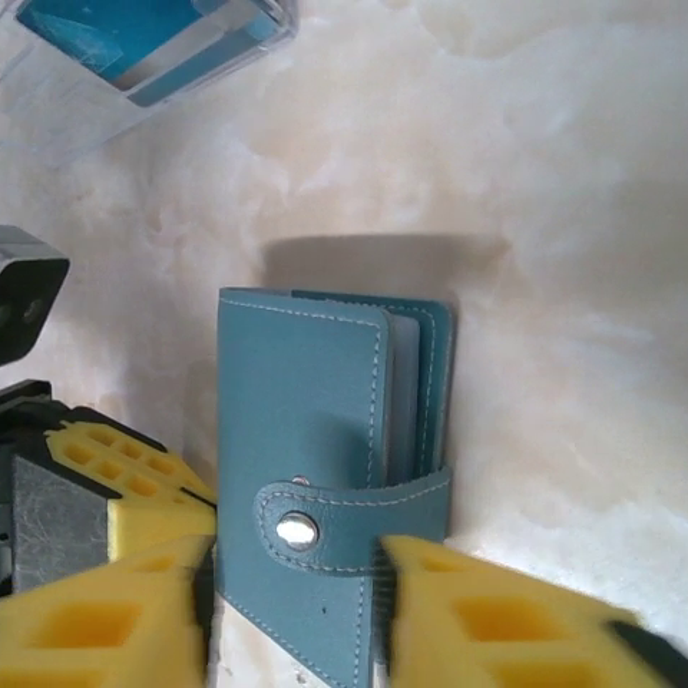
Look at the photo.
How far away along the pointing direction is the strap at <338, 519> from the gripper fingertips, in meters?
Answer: 0.03 m
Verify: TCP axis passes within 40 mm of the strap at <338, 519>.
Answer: yes
